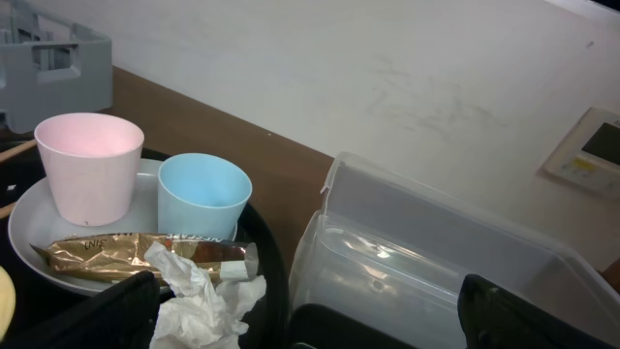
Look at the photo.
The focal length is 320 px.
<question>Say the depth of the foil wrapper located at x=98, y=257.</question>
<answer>It's 24.6cm away.</answer>
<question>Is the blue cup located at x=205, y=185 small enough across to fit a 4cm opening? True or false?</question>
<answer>False.</answer>
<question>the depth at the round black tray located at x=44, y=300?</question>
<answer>Roughly 22.7cm.</answer>
